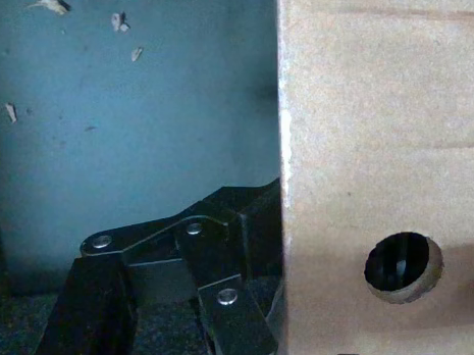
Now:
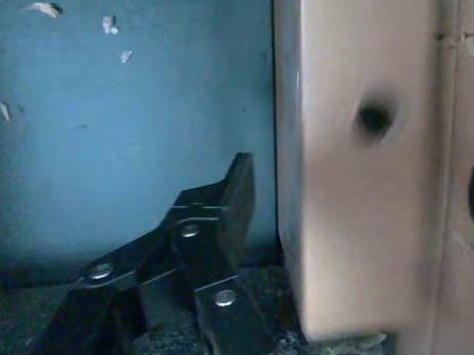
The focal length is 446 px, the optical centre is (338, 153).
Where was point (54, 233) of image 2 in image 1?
[62, 237]
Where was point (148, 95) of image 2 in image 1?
[158, 95]
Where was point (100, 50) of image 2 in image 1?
[109, 49]
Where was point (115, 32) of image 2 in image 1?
[125, 29]
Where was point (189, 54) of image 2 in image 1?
[200, 53]
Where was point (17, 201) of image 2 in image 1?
[25, 205]
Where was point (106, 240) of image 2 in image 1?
hidden
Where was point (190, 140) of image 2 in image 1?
[201, 142]
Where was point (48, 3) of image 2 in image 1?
[55, 0]
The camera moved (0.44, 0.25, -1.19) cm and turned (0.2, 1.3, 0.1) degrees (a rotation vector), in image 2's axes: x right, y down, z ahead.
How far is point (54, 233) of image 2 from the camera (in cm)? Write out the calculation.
Match in image 1: (62, 237)
Lens distortion: small
Without the rotation = (62, 237) rotated by (-0.2, -1.3, -0.1) degrees = (48, 240)
Disparity in y = 240 - 233 = 7 px, too small to triangulate
Depth ≈ 27.1 cm
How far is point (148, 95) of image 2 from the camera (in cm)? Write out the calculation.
Match in image 1: (158, 95)
Lens distortion: small
Without the rotation = (158, 95) rotated by (-0.2, -1.3, -0.1) degrees = (146, 96)
Disparity in x = 146 - 148 = -2 px, too small to triangulate
Depth ≈ 26.0 cm
